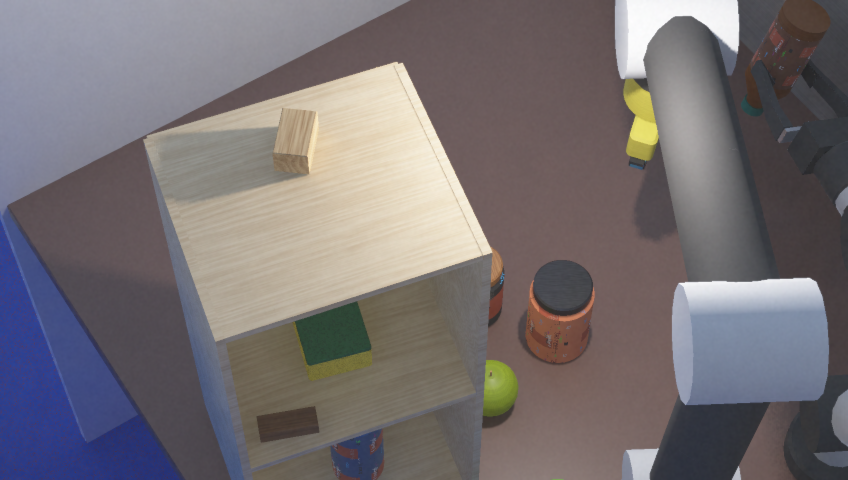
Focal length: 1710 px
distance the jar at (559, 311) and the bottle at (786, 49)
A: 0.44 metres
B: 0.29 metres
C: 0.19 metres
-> A
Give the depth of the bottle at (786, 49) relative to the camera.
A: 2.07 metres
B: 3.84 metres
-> A
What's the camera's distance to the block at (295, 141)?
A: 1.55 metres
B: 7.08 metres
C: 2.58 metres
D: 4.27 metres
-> A
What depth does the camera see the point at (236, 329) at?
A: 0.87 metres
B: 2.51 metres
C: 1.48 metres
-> C
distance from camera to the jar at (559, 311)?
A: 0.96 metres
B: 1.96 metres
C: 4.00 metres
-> B
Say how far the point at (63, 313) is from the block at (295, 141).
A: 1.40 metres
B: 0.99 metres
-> B
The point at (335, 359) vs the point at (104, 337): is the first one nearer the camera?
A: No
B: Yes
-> B
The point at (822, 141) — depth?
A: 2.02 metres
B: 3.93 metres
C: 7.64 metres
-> A
